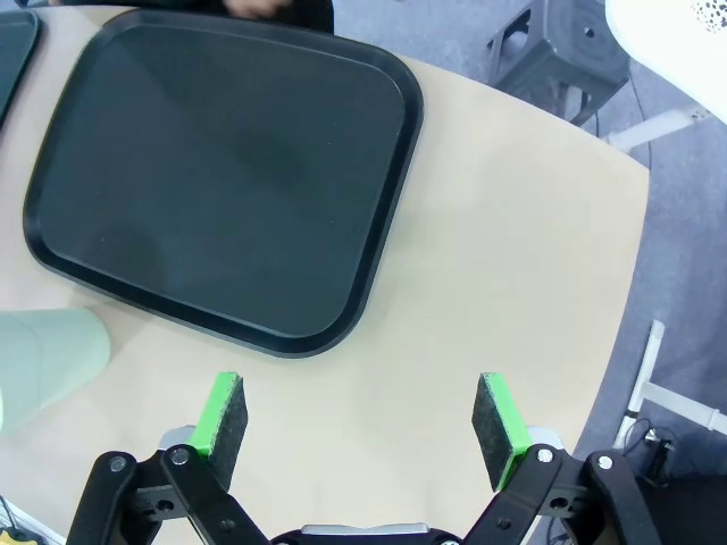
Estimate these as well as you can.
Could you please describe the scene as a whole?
A two-fingered gripper with green-edged tips is held over a pale tabletop that has a large, empty dark tray and a light green cup-like container on it. Part of another dark tray shows at the top left, and someone's hand is near the top edge. Beyond the table are a grey floor, a plastic stool and some white metal legs.
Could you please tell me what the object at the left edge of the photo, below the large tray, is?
It is a pale green, cup-like container, only partly in view.
which one is more distant pixel (269,313) or the tumbler at (46,352)
pixel (269,313)
how far between pixel (308,452) and pixel (659,150)
approximately 1590 millimeters
So how far away from us is pixel (659,150) in this picture?
approximately 1216 millimeters
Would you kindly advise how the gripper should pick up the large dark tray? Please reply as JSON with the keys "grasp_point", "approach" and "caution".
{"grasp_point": "the raised rim on the side nearest the gripper", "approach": "close one finger on each side of the rim, then lift slowly", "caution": "keep the tray level and avoid knocking nearby objects"}
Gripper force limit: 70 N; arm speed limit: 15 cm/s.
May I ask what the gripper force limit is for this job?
The gripper force limit is 70 N.
